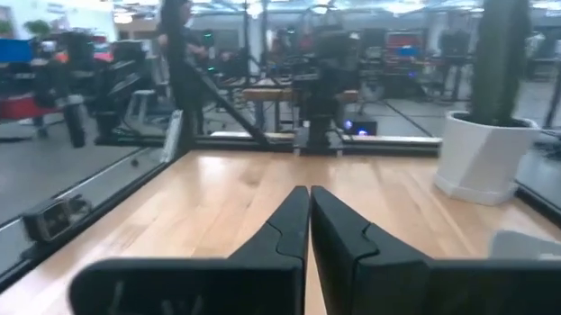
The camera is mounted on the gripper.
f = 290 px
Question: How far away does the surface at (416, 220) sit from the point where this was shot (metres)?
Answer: 0.462m

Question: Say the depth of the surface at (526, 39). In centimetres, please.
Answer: 45.3cm

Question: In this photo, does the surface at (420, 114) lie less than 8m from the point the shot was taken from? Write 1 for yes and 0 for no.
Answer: 1

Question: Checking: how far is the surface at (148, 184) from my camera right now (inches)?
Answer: 23.2in

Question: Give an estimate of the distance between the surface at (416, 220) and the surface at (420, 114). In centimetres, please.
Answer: 379.4cm

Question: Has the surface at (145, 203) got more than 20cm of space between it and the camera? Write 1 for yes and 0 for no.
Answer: 1

